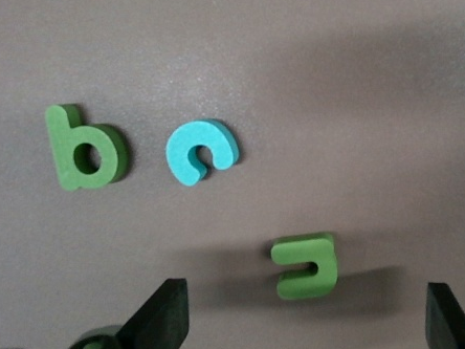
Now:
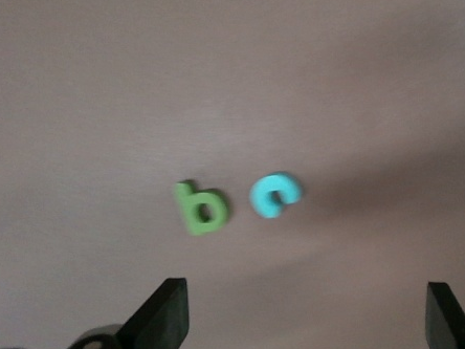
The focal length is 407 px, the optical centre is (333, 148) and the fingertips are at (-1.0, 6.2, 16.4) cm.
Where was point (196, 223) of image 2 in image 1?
[73, 171]
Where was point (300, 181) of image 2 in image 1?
[239, 139]
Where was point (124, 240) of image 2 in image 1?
out of view
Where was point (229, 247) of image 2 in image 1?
[120, 217]
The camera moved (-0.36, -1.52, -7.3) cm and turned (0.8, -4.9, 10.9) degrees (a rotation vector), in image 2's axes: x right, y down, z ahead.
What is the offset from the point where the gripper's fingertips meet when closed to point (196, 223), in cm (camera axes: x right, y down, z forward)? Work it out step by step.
In image 1: (73, 171)
Lens distortion: small
With the camera's turn undone = (73, 171) rotated by (-0.8, 4.9, -10.9) degrees = (128, 219)
Parallax in x = 128 - 196 = -68 px
Pixels from centre = 128 - 333 = -205 px
Depth = (focal length · move right - pixels from centre · move ahead) / parallax = (407 · (-0.36) - (-205) · (-7.3)) / (-68) = (-146.52 - 1496.5) / (-68) = -1643.02 / (-68) = 24.2 cm
Right of the camera = (x - centre x) · depth / focal length = (196 - 333) · 24.2 / 407 = -8.1 cm
Down from the camera = (y - centre y) · depth / focal length = (223 - 148) · 24.2 / 407 = 4.5 cm
Offset = (right, down, depth) - fingertips = (-8.1, 4.5, 24.2) - (-1.0, 6.2, 16.4) = (-7.1, -1.7, 7.8) cm
Between the fingers? no
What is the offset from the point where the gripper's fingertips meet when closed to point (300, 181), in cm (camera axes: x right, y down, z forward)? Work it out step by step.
In image 1: (239, 139)
Lens distortion: small
With the camera's turn undone = (239, 139) rotated by (-0.8, 4.9, -10.9) degrees = (275, 159)
Parallax in x = 275 - 300 = -25 px
Pixels from centre = 275 - 333 = -58 px
Depth = (focal length · move right - pixels from centre · move ahead) / parallax = (407 · (-0.36) - (-58) · (-7.3)) / (-25) = (-146.52 - 423.4) / (-25) = -569.92 / (-25) = 22.8 cm
Right of the camera = (x - centre x) · depth / focal length = (300 - 333) · 22.8 / 407 = -1.8 cm
Down from the camera = (y - centre y) · depth / focal length = (181 - 148) · 22.8 / 407 = 1.8 cm
Offset = (right, down, depth) - fingertips = (-1.8, 1.8, 22.8) - (-1.0, 6.2, 16.4) = (-0.8, -4.4, 6.4) cm
Between the fingers? no
